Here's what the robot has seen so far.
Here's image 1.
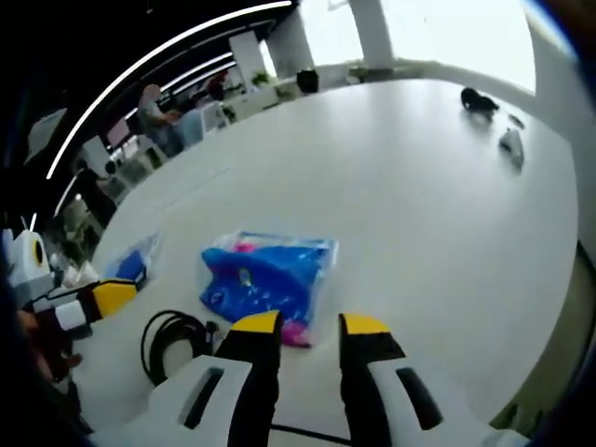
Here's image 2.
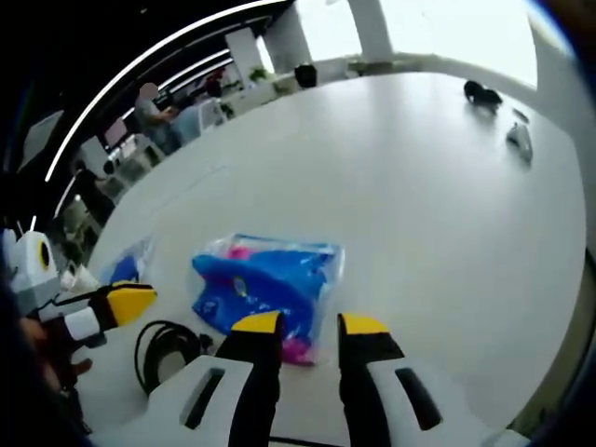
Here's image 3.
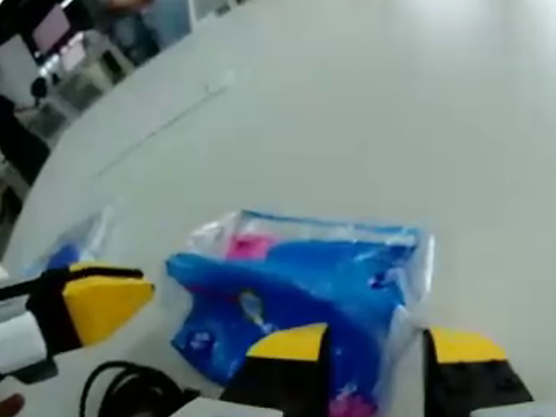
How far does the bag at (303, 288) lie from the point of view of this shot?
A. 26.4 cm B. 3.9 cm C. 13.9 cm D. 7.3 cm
C
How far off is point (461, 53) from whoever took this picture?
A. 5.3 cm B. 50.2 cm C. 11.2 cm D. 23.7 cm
D
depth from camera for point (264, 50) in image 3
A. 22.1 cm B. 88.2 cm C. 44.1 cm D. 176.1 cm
C
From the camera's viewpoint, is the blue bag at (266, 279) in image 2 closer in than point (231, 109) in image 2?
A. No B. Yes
B
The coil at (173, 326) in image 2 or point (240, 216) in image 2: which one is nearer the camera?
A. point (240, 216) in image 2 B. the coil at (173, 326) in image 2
B
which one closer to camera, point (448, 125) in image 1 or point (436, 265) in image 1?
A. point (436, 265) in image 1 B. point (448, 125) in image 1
A
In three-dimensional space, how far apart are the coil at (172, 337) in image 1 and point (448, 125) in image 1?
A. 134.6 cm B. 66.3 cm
B
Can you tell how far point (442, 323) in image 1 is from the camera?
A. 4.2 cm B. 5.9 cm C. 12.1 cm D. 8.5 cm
C
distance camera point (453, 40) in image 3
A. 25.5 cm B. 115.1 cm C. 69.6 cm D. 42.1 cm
A
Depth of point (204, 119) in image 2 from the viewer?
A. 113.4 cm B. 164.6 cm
B
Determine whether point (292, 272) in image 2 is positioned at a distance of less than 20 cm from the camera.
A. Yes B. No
A
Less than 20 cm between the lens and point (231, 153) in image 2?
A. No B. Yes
A
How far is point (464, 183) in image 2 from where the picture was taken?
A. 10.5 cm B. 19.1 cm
B
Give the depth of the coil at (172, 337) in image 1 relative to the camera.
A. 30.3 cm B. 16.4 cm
B
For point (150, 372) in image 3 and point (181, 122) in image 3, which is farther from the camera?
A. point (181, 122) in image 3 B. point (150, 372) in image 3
A
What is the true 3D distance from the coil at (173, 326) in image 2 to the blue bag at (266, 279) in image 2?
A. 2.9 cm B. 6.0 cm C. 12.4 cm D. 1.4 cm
C
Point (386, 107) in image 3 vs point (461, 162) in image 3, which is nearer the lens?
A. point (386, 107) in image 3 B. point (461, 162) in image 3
B
